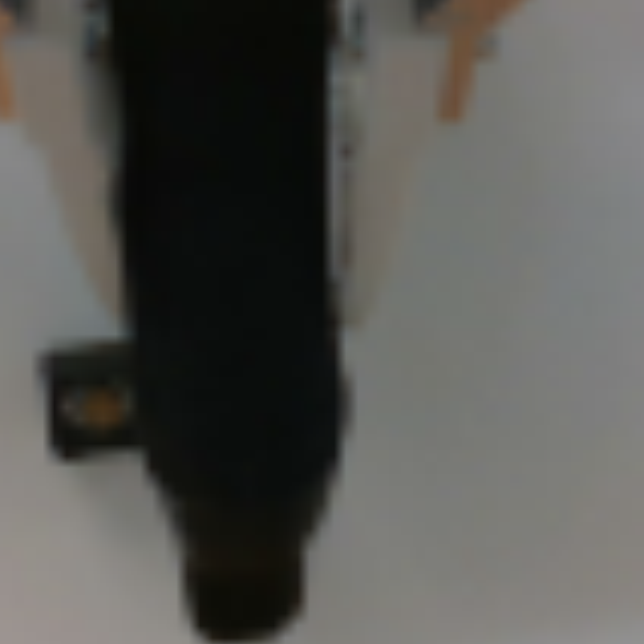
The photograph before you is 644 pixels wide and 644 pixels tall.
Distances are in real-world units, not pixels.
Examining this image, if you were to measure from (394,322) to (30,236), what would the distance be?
0.075m

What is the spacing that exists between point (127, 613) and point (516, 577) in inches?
3.51

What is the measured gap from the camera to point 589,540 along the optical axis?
29.8cm

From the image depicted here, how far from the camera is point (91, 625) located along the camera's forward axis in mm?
265

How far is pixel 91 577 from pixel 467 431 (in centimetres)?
8.3

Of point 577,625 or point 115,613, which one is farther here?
point 577,625

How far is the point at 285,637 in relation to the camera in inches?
11.01

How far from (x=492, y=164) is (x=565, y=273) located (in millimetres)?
31

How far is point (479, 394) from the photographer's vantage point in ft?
0.885

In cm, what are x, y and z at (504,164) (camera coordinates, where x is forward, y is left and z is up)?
(24.8, -3.5, 3.1)

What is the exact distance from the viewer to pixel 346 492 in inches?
10.56

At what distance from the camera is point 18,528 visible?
0.250 metres

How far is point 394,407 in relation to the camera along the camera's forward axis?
26.3 centimetres

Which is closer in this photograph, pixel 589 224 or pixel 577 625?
pixel 589 224

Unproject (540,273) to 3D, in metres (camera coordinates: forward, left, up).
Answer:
(0.262, -0.044, 0.010)

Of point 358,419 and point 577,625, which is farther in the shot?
point 577,625

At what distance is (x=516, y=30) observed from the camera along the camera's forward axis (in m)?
0.236
